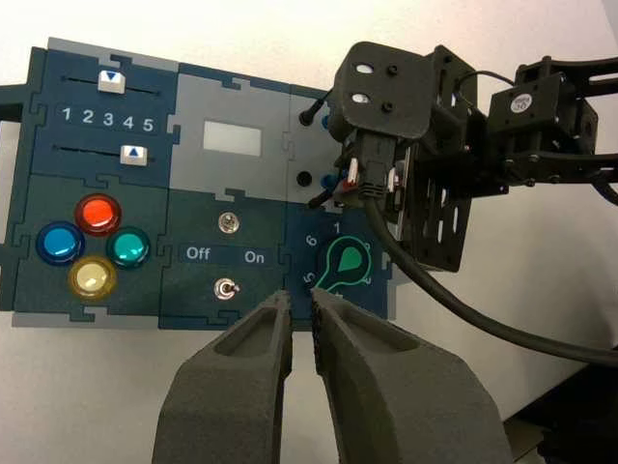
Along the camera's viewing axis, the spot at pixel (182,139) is 332 mm out.
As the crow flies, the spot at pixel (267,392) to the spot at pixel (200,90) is 318 mm.
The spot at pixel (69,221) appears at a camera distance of 290 mm.
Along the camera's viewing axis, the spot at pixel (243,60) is 456 mm out.
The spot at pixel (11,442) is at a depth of 329 mm.
